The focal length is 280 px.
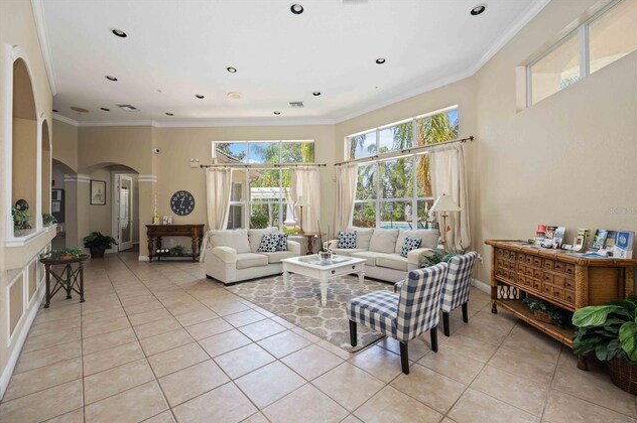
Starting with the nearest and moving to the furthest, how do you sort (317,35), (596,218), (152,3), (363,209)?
1. (596,218)
2. (152,3)
3. (317,35)
4. (363,209)

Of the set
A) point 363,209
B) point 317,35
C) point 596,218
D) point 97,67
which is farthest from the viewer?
point 363,209

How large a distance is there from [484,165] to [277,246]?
3.69 meters

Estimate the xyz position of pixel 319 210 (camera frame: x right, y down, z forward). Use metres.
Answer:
(0.02, -0.02, 6.57)

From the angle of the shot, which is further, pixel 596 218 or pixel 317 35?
pixel 317 35

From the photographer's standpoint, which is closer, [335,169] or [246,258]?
[246,258]

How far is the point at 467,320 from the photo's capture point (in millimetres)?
2990

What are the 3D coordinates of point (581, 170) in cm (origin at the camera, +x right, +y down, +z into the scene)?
(246, -38, 256)

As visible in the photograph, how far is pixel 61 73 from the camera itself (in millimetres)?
4369

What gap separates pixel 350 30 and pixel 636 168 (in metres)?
3.06

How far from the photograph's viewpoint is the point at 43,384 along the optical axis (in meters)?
1.97

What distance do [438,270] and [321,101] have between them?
4.49 meters

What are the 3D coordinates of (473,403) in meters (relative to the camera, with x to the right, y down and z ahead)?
(0.99, 1.22, 1.76)

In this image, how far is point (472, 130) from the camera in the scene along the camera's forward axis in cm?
437

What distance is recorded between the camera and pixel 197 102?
5.60 meters

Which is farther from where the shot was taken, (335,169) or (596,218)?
(335,169)

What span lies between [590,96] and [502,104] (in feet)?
4.35

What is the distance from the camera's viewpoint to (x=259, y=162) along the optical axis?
6.82 meters

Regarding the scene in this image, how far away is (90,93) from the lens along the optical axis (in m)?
5.09

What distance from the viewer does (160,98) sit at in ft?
17.5

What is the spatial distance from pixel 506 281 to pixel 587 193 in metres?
1.14

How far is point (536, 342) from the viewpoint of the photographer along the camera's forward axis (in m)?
2.54

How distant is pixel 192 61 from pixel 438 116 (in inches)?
164
